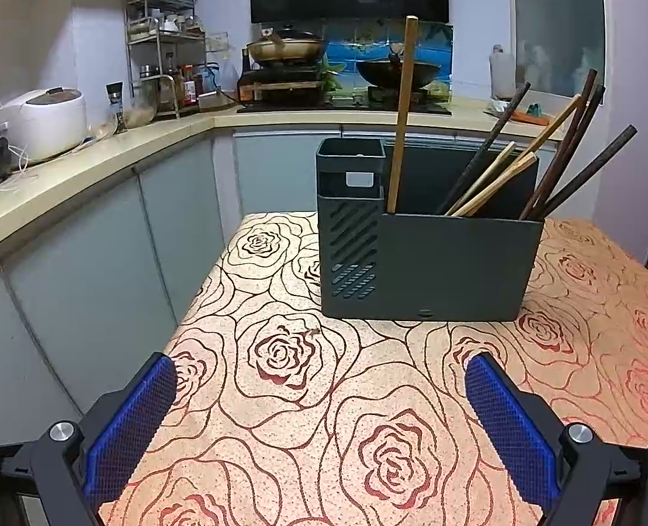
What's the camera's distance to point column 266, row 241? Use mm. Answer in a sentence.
In camera coordinates, point column 266, row 241 has a depth of 513mm.
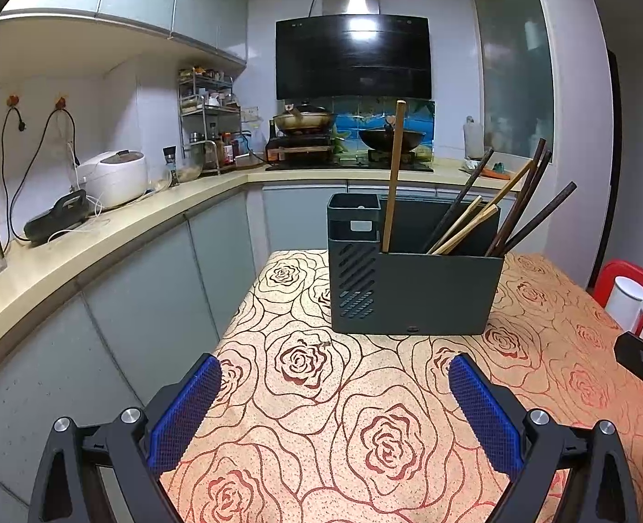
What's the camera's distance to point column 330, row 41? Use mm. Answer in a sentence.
In camera coordinates, point column 330, row 41 has a depth of 1204mm.
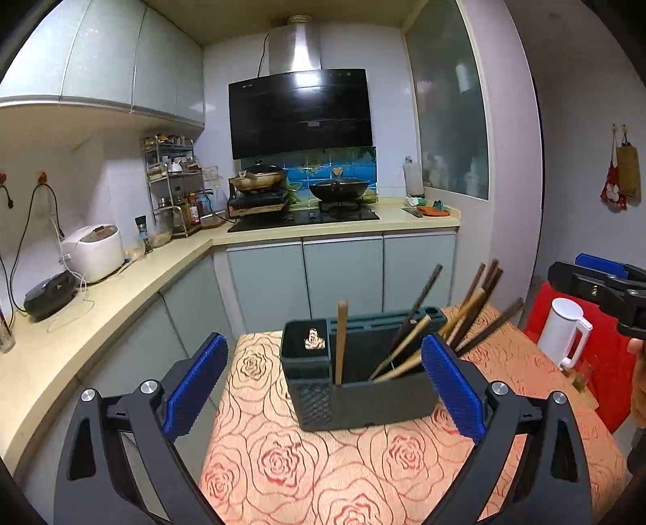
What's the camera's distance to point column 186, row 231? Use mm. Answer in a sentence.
In camera coordinates, point column 186, row 231 has a depth of 1153mm.
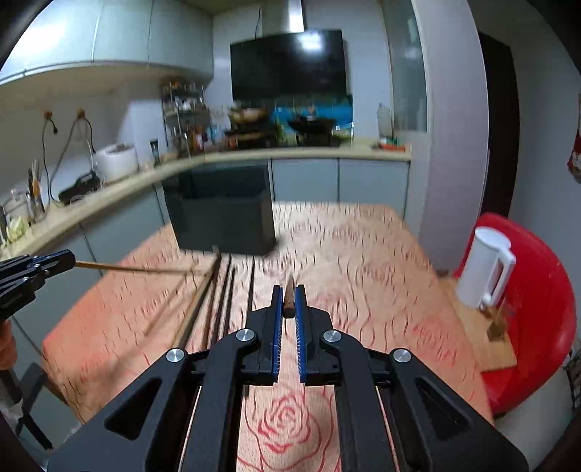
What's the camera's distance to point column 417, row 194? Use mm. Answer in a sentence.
In camera coordinates, point column 417, row 194 has a depth of 911mm.
